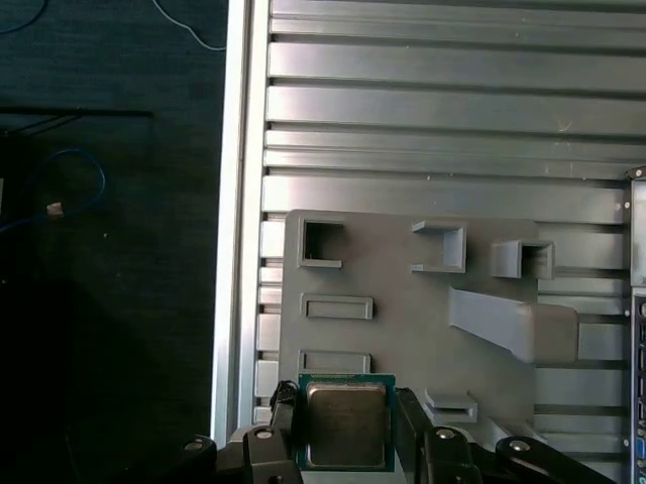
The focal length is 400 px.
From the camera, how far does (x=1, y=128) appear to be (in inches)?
44.98

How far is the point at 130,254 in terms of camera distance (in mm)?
1205

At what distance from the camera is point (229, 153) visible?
0.348m

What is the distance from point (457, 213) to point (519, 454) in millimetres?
268

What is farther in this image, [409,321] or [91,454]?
[91,454]

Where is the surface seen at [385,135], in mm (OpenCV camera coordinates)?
(54, -98, 350)

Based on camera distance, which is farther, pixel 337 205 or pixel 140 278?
pixel 140 278

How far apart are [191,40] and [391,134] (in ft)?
3.748

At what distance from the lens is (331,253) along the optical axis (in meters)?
0.339

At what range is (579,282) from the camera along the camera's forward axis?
0.346 m

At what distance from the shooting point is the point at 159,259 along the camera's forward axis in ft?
3.953

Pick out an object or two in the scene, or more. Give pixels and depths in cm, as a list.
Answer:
- slatted table (423,111): 35.1 cm
- grey holder plate (404,303): 33.8 cm
- cpu (348,434): 14.3 cm

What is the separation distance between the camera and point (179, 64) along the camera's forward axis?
1232mm

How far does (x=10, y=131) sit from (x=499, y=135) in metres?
1.348

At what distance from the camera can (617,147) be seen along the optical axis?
1.149 feet

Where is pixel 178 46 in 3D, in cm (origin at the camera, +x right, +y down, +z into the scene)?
(-45.3, -62.5, 123.5)

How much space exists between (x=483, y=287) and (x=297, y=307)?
16.0 cm
